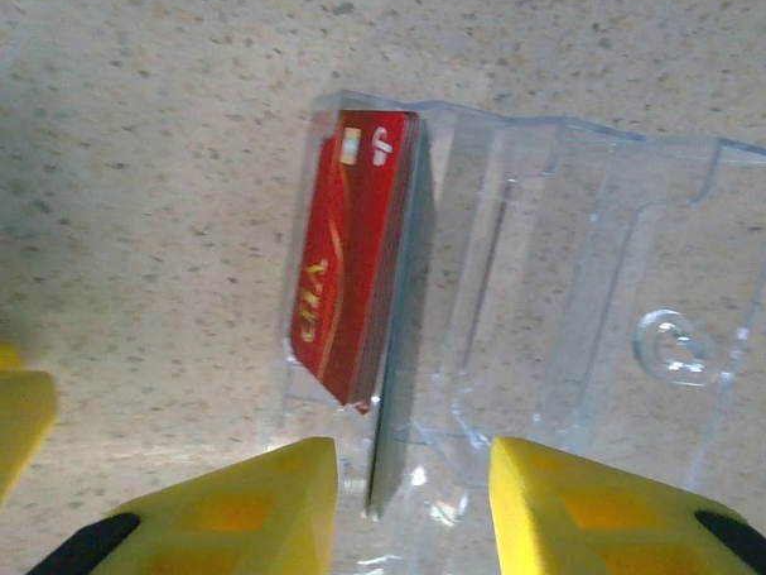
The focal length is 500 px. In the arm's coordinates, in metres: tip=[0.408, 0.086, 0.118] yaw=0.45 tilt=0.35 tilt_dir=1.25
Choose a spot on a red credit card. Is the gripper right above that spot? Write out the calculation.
Red credit card: pixel (341, 316)
Where the gripper would land: (367, 359)
Offset right in the picture ≈ -0.006 m
Offset up in the picture ≈ 0.011 m
Picture right, in the arm's axes = (cos(yaw), sin(yaw)) = (cos(0.45), sin(0.45)) = (0.900, 0.435)
Picture up, in the arm's axes = (-sin(yaw), cos(yaw)) = (-0.435, 0.900)
Move = offset right × picture right + offset up × picture up = -0.006 × (0.900, 0.435) + 0.011 × (-0.435, 0.900) = (-0.010, 0.007) m
New position = tip + move = (0.408, 0.086) + (-0.010, 0.007) = (0.398, 0.093) m
Distance to move = √((-0.010)² + 0.007²) = 0.012 m
Lined up (within 0.02 m)? 0.012 < 0.02, so yes
